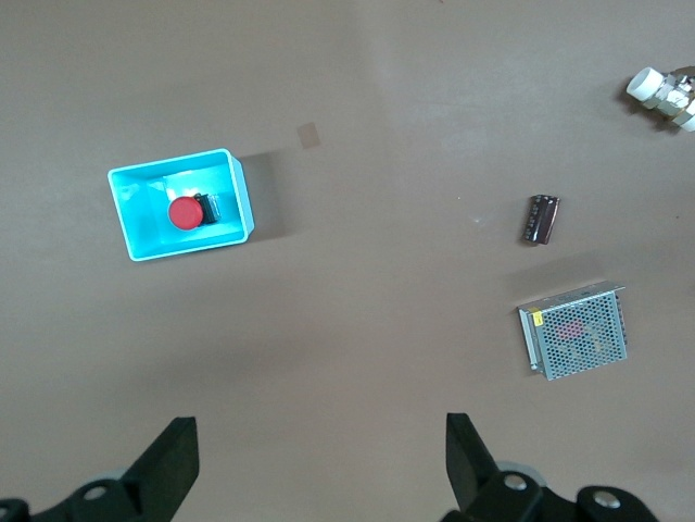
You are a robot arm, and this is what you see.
**Say the move that gets the fingers lined up with the cyan bin at <133, 233>. A rough figure will do. Write numbers in words.**
twenty-five centimetres left, seven centimetres up

**The red button at <186, 212>, left or right of the fingertips, and how much? A rough figure will do. Write numbers in words.**
eighteen centimetres left

**What is the projected distance from the fingertips to the red button at <186, 212> along the approach direction? A rough figure will do. Write numbers in words.**
thirty-two centimetres

